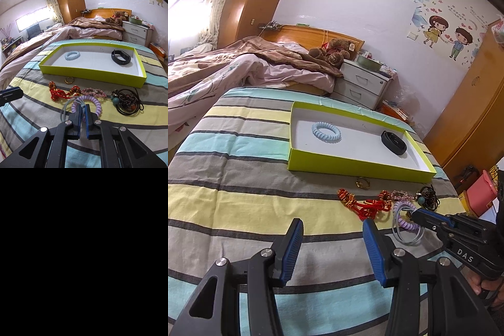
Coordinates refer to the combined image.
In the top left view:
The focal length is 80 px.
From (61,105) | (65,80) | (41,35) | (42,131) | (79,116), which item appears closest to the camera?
(42,131)

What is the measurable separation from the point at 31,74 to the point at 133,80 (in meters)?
0.30

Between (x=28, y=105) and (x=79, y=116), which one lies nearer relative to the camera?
(x=79, y=116)

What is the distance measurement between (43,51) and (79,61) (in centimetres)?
27.5

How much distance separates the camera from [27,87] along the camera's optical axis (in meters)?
0.20

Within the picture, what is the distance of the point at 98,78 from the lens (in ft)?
0.55

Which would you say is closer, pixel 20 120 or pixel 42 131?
pixel 42 131

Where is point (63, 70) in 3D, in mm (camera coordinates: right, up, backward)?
(-49, 33, -185)

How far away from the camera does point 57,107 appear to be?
148 mm

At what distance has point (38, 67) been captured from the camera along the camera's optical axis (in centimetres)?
26.0

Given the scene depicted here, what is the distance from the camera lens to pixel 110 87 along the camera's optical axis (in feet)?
0.53

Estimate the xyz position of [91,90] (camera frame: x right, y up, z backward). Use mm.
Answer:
(16, -13, -158)

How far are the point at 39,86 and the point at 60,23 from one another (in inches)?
108.97

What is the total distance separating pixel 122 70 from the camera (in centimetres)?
19.0

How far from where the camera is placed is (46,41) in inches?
29.38

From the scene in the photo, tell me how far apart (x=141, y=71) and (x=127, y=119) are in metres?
0.12

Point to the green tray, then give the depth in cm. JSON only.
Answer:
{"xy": [93, 76], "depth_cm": 17.0}

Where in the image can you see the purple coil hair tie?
(93, 102)

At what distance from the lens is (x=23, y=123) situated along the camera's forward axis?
0.12 meters
